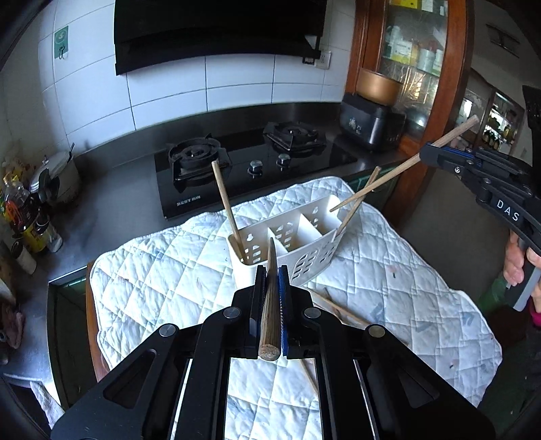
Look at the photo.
Of the point at (x=166, y=68) and the point at (x=316, y=265), the camera is farther from the point at (x=166, y=68).
The camera sees the point at (x=265, y=168) at a depth of 27.2 inches.
Taking the point at (x=255, y=385) as the reference, the point at (x=449, y=250) is farther away by 37.5 inches.
The photo places the point at (x=194, y=213) at a depth of 20.5 inches.
The range from the camera to the point at (x=335, y=291) is 14.6 inches.
